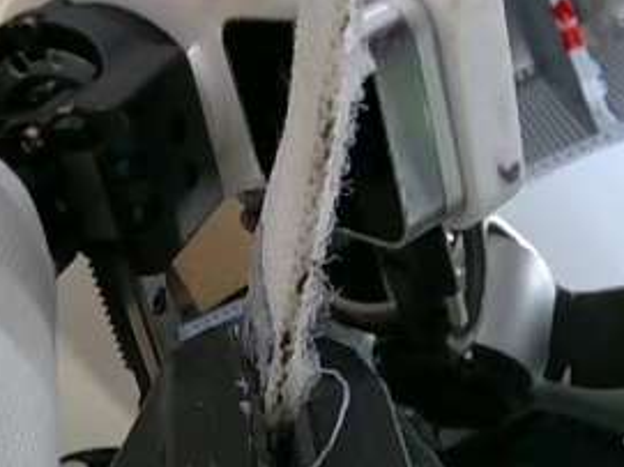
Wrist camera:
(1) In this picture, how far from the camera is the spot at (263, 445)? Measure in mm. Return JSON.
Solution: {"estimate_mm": 72}
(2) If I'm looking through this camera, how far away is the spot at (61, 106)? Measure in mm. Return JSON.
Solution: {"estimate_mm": 163}
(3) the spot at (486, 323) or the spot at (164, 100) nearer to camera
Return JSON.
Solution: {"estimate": "spot at (164, 100)"}
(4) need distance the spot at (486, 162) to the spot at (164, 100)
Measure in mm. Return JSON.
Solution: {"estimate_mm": 57}
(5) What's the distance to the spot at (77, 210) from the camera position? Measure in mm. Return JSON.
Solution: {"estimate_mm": 163}
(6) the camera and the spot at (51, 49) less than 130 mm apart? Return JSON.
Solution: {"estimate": false}
